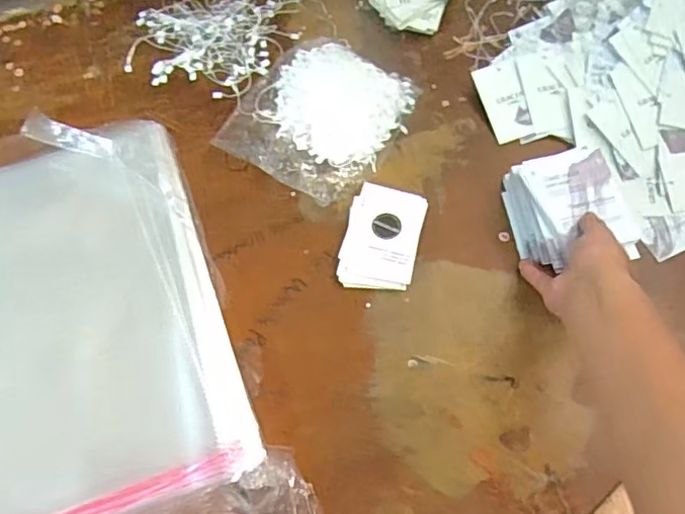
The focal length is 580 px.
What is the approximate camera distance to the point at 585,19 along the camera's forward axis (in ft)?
2.121

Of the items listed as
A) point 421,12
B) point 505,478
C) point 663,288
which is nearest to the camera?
point 505,478

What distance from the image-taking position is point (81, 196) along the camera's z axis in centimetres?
59.9

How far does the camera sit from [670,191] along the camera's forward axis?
0.592 metres

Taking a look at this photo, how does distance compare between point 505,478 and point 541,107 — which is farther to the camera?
point 541,107

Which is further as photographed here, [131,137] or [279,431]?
[131,137]

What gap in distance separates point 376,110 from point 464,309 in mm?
234

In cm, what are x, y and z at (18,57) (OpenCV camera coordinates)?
(-39.4, -24.3, 70.8)

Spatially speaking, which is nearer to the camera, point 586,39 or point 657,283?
point 657,283

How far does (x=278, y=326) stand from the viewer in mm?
566

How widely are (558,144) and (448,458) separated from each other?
0.348 metres

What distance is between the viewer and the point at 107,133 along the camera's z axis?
602 mm

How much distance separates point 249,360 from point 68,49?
458mm

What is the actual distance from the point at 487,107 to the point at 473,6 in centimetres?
15.8

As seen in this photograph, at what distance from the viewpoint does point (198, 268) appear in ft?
1.844

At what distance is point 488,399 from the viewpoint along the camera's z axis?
52.4 cm

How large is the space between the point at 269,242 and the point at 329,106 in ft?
0.526

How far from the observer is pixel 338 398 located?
534 mm

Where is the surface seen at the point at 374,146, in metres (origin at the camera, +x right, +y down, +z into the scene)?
(0.035, -0.119, 0.626)

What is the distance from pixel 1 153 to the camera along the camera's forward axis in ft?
2.113

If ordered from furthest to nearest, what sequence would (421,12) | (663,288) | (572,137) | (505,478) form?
(421,12) > (572,137) > (663,288) > (505,478)

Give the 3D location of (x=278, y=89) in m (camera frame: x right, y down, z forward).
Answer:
(-0.071, -0.187, 0.649)

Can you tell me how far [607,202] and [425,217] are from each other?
0.168 m
